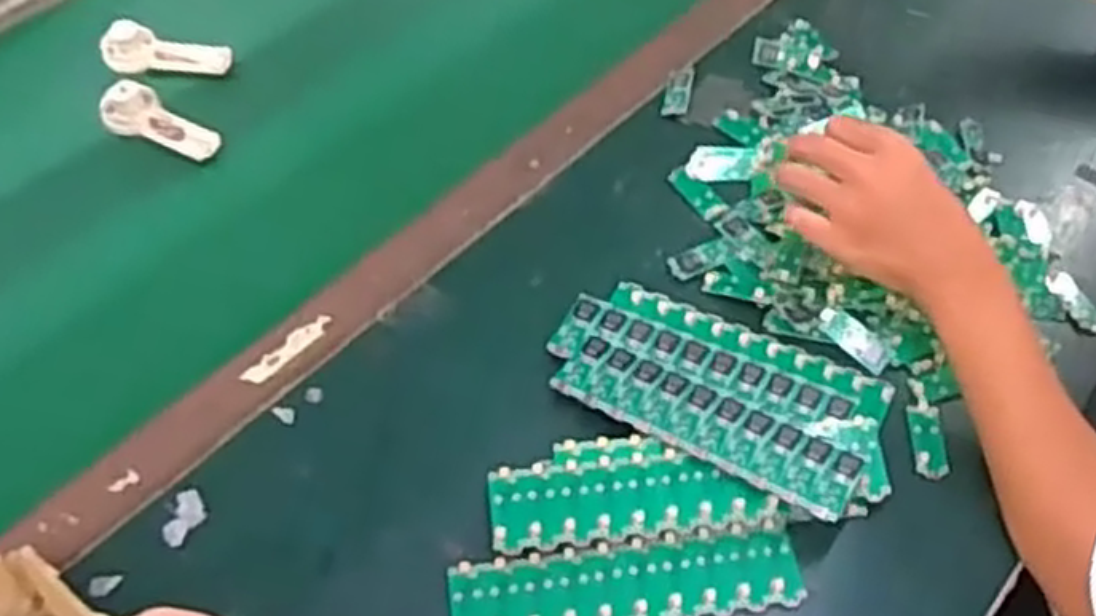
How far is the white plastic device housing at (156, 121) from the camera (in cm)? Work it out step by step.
Opposite edges: (99, 100), (222, 141)
Physical size ≈ 9.2 cm
Size in pixels = √((222 − 99)² + (141 − 100)²) = 130 px
Focal length ≈ 1110 px
Distance from the camera = focal length × physical size / size in pixels = 1110 × 9.2 / 130 = 78.6 cm
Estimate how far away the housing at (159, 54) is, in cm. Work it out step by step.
Opposite edges: (99, 40), (226, 74)
Physical size ≈ 9.8 cm
Size in pixels = √((226 − 99)² + (74 − 40)²) = 131 px
Distance from the camera = focal length × physical size / size in pixels = 1110 × 9.8 / 131 = 83.0 cm
